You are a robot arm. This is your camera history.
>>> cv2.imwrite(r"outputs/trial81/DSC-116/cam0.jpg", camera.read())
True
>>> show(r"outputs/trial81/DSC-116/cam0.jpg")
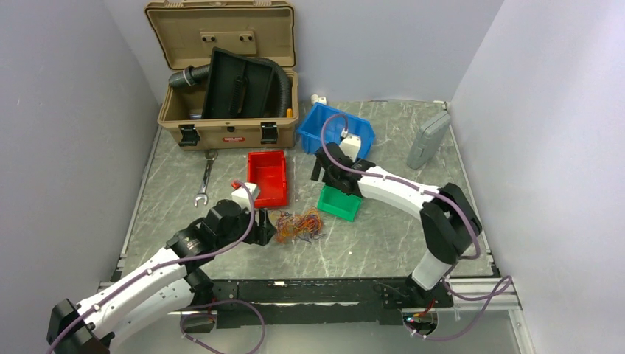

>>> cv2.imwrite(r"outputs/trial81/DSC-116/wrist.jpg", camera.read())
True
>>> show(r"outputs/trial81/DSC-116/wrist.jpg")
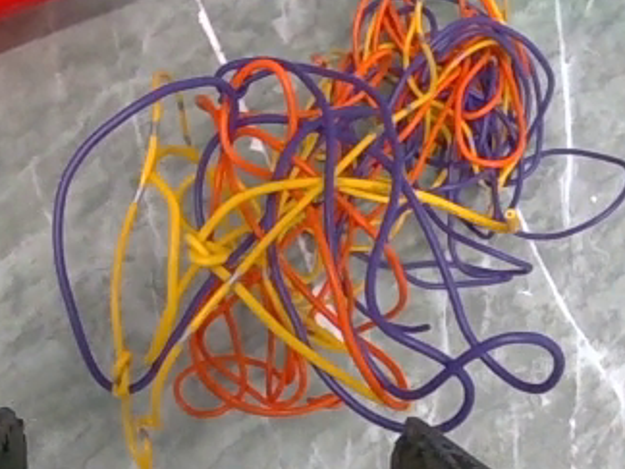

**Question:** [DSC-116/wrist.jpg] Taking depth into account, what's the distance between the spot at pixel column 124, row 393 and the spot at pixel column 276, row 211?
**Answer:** 0.067 m.

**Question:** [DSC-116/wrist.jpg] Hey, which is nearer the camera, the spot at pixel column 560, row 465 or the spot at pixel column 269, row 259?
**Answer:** The spot at pixel column 269, row 259.

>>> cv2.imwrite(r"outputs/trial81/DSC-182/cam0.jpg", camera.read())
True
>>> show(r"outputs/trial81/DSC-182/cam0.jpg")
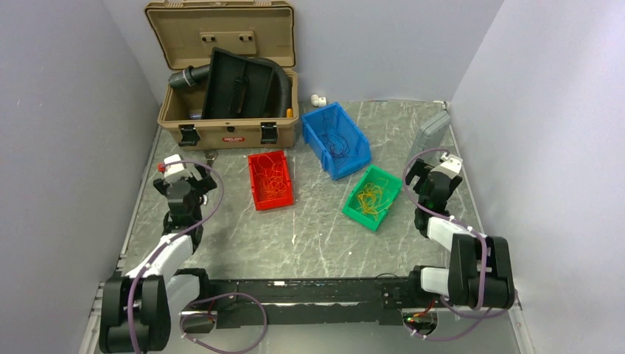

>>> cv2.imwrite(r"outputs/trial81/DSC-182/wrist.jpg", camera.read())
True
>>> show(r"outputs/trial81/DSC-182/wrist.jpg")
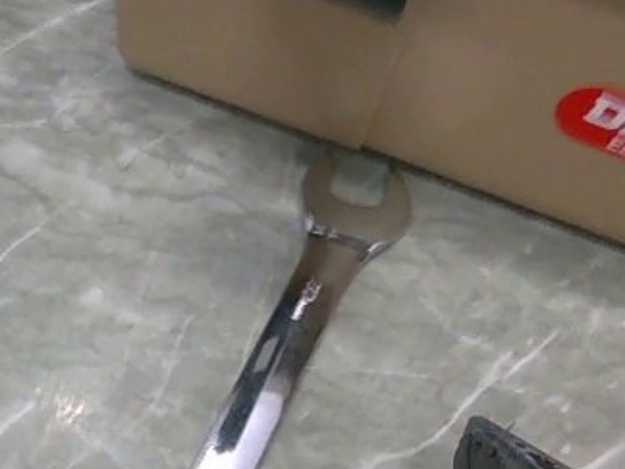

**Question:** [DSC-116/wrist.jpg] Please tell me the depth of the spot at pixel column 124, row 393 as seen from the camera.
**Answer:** 0.231 m.

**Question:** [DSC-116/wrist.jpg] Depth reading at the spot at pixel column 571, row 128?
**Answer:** 0.309 m.

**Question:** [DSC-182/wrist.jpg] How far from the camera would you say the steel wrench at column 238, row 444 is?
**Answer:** 0.261 m.

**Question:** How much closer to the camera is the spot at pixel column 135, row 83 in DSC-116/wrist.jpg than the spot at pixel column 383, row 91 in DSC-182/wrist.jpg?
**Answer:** 0.063 m.

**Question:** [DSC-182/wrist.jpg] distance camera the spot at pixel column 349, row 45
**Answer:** 0.294 m.

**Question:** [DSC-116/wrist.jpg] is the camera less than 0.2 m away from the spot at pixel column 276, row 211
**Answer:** Nope.

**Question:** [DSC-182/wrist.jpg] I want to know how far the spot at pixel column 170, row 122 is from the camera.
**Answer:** 0.338 m.

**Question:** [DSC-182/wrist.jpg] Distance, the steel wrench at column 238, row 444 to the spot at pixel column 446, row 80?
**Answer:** 0.142 m.

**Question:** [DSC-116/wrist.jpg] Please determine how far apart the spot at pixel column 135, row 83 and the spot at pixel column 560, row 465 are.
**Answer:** 0.191 m.

